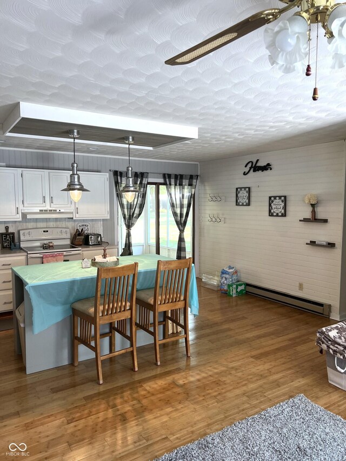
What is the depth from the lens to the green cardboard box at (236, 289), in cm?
633.2
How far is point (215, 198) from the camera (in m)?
7.172
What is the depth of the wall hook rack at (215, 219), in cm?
718.4
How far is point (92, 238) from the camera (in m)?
5.875
